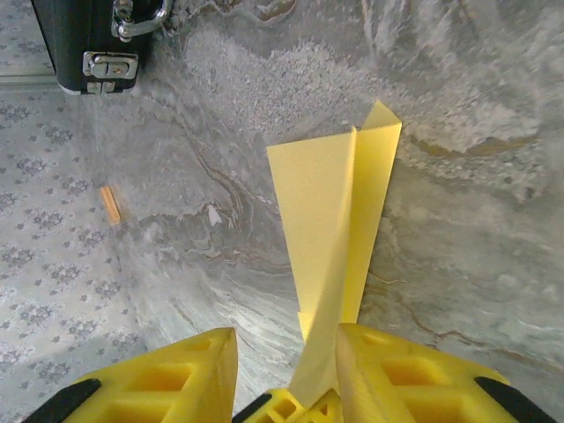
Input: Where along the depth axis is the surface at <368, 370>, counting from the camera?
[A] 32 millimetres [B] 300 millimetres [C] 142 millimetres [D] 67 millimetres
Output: D
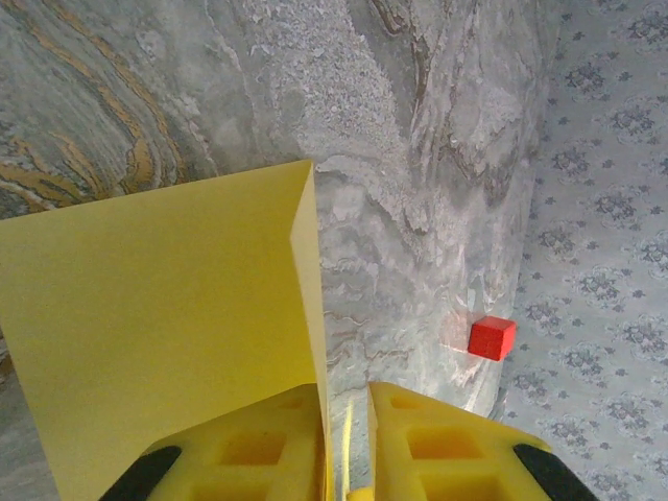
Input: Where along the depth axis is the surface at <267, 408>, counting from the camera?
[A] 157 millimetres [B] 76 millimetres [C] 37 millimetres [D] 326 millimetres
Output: B
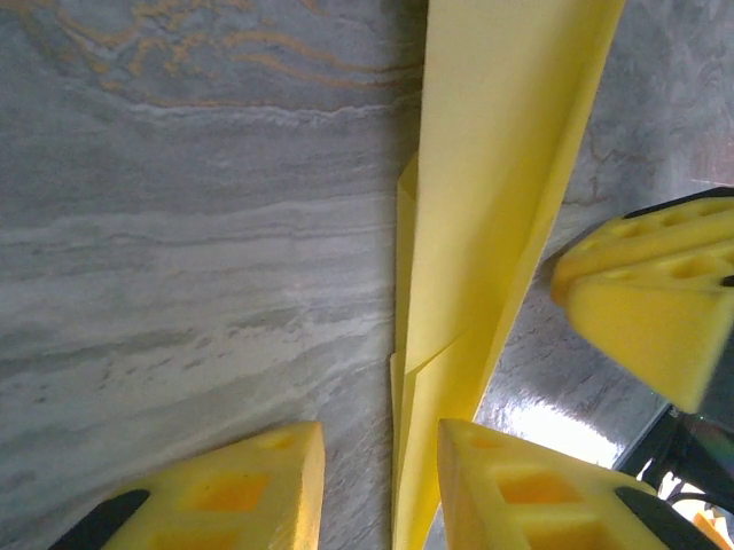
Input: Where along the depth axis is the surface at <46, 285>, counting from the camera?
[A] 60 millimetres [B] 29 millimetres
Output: A
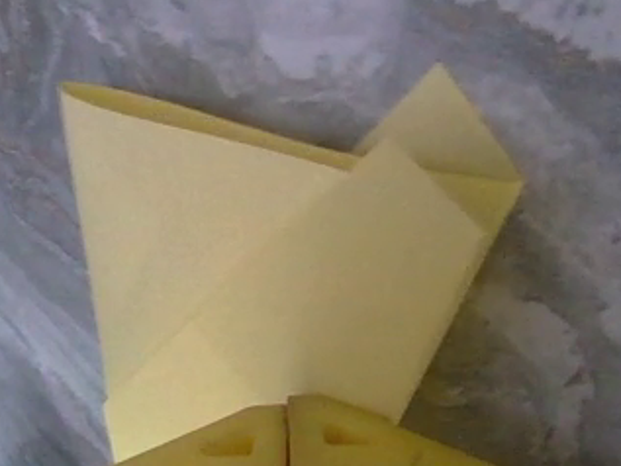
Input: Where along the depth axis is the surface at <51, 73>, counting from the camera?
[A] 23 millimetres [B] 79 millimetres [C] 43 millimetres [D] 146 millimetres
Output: D
